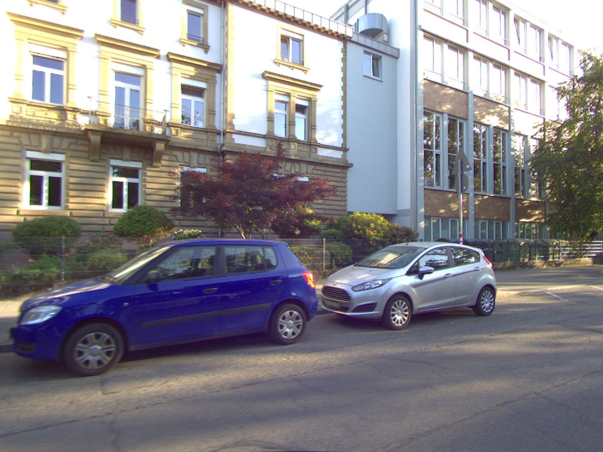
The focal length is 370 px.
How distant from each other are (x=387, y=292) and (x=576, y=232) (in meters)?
26.3

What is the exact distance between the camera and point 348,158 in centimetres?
2053

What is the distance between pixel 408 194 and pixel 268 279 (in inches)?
697

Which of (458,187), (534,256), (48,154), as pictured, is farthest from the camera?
(534,256)

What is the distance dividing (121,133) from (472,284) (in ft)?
43.9

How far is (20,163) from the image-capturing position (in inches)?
528

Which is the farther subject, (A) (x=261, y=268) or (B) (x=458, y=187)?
(B) (x=458, y=187)

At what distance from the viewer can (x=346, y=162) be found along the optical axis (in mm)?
20038

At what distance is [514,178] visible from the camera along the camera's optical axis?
2705 centimetres

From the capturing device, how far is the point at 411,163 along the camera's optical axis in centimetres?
2133

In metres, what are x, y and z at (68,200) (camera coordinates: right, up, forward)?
(-8.86, 0.93, 14.13)

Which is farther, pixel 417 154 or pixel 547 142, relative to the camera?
pixel 547 142

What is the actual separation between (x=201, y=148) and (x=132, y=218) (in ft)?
17.3

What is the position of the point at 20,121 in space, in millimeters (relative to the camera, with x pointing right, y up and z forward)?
(-9972, 3578, 13244)

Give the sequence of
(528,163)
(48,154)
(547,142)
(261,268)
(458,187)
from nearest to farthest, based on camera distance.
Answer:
(261,268), (458,187), (48,154), (528,163), (547,142)

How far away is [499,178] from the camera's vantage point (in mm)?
25868

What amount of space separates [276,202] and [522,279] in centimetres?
944

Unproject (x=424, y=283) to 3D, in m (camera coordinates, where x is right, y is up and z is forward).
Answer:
(2.23, -1.00, 6.73)

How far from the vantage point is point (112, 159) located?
15.0 metres

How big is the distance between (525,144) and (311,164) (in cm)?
1803

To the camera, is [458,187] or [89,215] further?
[89,215]

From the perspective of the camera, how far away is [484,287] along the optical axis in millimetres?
7659

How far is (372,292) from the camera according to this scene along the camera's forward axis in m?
6.18
